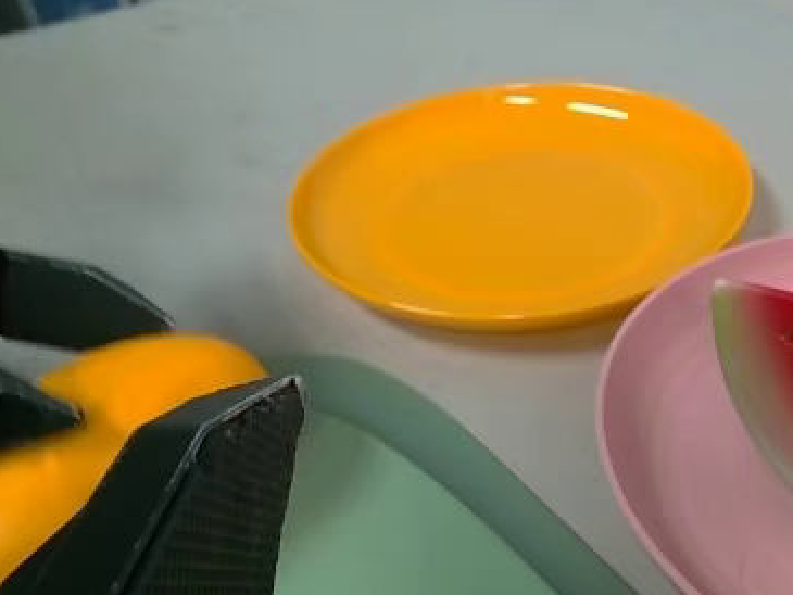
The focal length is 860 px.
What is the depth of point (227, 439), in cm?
7.9
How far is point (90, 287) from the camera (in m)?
0.270
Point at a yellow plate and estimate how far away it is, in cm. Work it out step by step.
Position in the image: (531, 203)
Edge pixels: (294, 235), (753, 178)
Span in pixels = sqrt((753 - 294)**2 + (235 - 178)**2) = 463 px
Actual span ~ 19.3 cm
Depth = focal length * actual span / span in pixels = 860 * 19.3 / 463 = 35.8 cm
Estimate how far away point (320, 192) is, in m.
0.392
